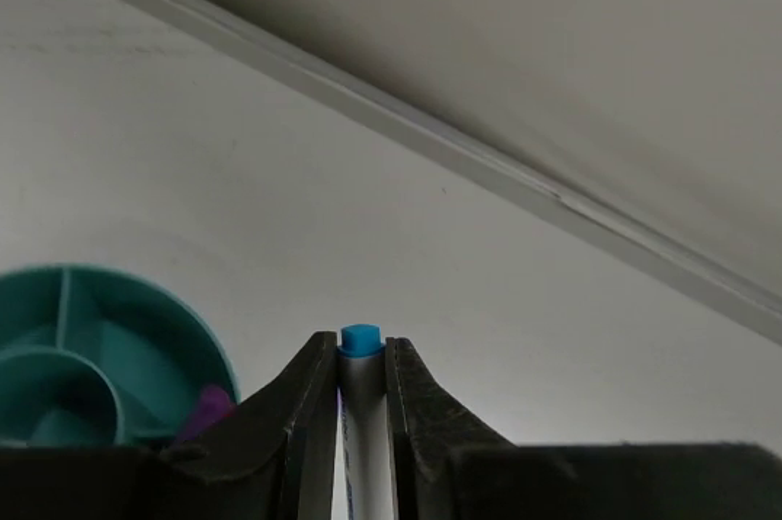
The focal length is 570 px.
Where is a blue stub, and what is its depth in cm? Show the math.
Location: (362, 342)
Edges: (342, 341), (383, 341)
Span in the image = 383 - 342 = 41 px
Actual span ≈ 1.0 cm
Distance = focal length · actual span / span in the image = 570 · 1.0 / 41 = 13.9 cm
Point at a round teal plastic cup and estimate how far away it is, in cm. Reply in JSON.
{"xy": [55, 356], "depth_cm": 20.9}
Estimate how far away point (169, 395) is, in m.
0.294
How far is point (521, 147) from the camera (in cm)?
45.8
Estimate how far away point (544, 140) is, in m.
0.435
